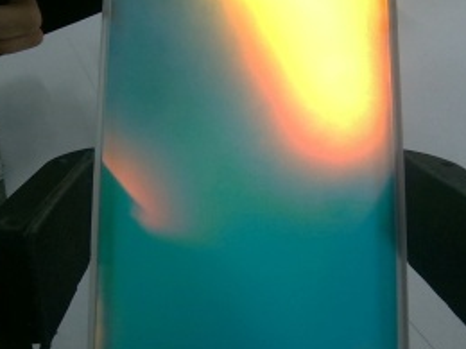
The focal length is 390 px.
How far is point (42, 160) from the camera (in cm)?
35.3
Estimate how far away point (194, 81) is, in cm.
8.2
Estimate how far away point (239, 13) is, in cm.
8.4
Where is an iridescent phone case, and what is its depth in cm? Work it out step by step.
Location: (248, 265)
Edge pixels: (99, 153), (398, 153)
Span in the image = 398 - 99 = 299 px
Physical span ≈ 6.1 cm
Depth = focal length * physical span / span in the image = 390 * 6.1 / 299 = 8.0 cm
